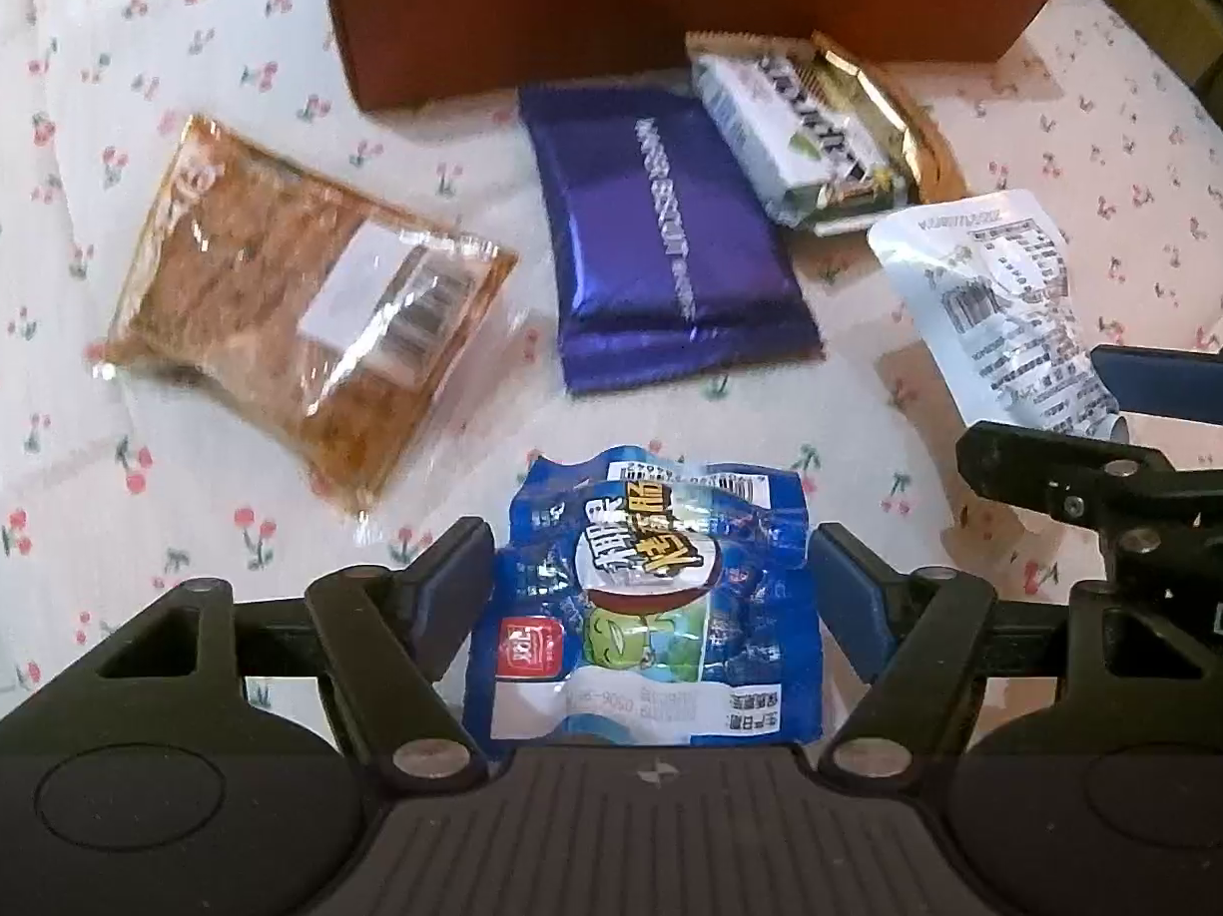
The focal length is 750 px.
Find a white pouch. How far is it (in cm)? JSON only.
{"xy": [976, 267], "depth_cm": 17.9}
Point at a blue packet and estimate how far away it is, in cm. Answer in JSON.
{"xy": [677, 276], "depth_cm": 21.6}
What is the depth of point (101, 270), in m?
0.193
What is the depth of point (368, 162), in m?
0.225
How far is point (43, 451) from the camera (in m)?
0.165
